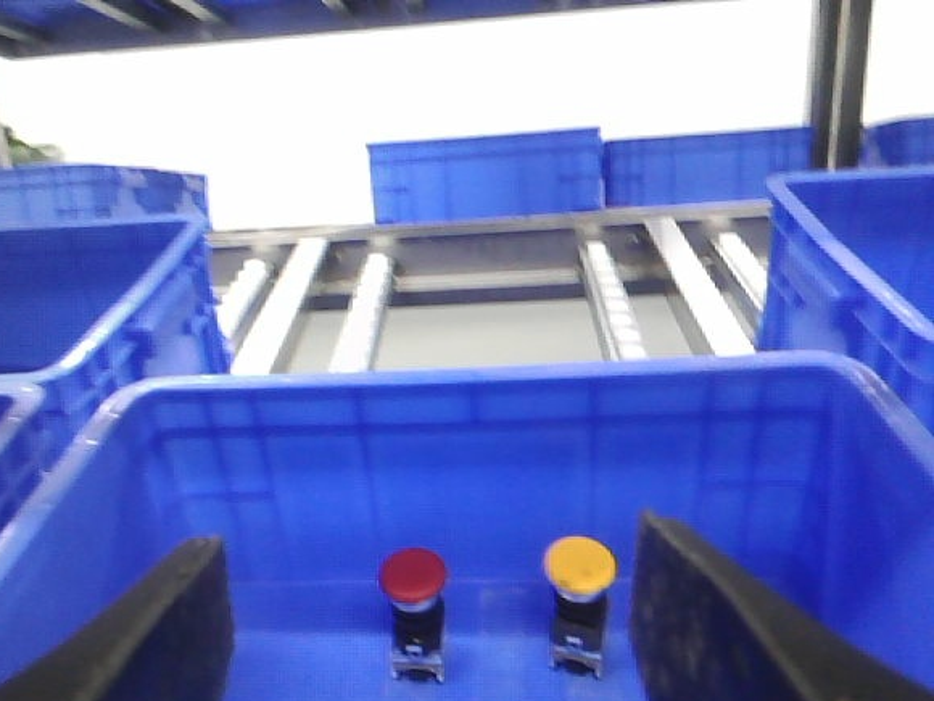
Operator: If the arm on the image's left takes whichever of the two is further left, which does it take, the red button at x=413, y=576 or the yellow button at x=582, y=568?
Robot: the red button
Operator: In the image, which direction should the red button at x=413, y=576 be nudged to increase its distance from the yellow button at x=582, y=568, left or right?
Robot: left
